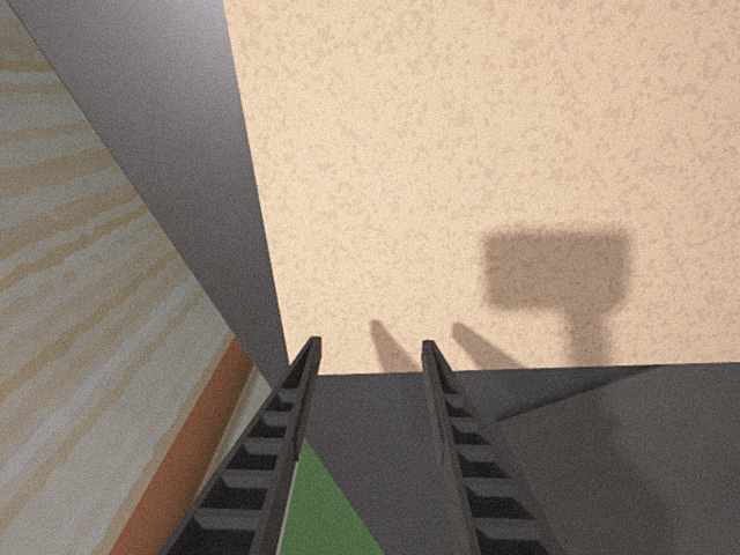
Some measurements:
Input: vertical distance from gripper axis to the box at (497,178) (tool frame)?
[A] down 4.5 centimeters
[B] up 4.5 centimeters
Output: B
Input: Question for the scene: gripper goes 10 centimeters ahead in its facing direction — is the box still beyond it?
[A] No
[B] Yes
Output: A
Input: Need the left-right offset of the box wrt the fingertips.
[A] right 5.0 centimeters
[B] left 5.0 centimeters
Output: A
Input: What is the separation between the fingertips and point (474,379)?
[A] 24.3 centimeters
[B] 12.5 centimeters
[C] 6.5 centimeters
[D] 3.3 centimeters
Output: B
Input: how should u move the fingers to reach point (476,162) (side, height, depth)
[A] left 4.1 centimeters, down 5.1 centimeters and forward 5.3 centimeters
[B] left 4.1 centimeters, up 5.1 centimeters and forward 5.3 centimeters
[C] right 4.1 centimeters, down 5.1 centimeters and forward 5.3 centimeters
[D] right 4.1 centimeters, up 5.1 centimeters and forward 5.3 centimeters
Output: D
